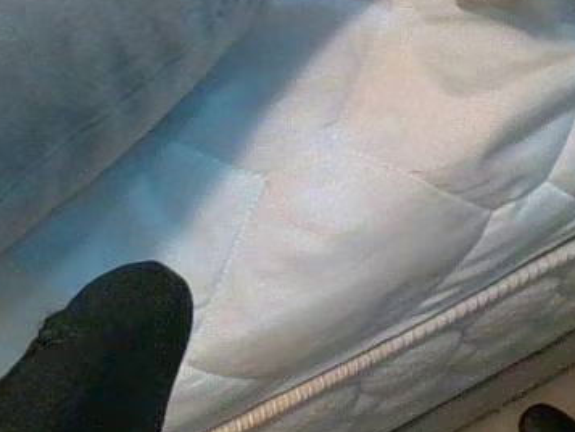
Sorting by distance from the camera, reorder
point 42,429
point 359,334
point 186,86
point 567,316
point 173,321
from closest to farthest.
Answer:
point 42,429 → point 173,321 → point 186,86 → point 359,334 → point 567,316

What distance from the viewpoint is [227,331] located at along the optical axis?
28.3cm

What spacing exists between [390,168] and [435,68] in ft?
0.172

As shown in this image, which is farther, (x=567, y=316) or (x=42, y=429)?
(x=567, y=316)

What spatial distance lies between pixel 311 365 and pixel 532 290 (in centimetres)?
15.0

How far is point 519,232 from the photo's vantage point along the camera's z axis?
32.8 cm

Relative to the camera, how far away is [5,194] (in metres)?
0.188

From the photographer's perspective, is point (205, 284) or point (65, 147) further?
point (205, 284)

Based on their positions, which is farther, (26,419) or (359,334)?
(359,334)

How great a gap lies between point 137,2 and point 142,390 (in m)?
0.142

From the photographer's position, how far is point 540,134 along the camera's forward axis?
0.993ft

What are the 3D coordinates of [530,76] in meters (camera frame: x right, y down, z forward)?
(0.111, -0.063, 0.298)

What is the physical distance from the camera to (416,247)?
0.974 ft

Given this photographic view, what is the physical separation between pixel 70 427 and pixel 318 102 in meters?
0.246

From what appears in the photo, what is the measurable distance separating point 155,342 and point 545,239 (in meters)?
0.299

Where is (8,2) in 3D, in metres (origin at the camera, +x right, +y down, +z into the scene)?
(-0.068, -0.052, 0.171)

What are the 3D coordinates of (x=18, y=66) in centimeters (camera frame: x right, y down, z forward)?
(-6.7, -3.7, 17.4)

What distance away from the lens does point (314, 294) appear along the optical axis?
11.28 inches

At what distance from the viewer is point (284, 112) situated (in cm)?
29.7

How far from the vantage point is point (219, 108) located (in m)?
0.300

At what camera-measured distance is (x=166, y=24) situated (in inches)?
8.11

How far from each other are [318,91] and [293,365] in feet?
0.417

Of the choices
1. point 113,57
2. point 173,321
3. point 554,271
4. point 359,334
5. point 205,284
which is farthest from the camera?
point 554,271
